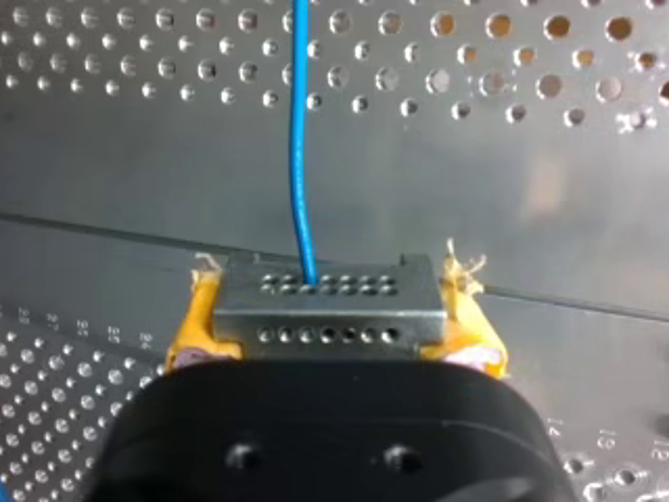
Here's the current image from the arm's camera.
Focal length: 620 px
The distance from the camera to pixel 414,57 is 244 mm.
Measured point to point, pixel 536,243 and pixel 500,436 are 181 mm apart.
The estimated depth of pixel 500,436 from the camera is 77 mm.
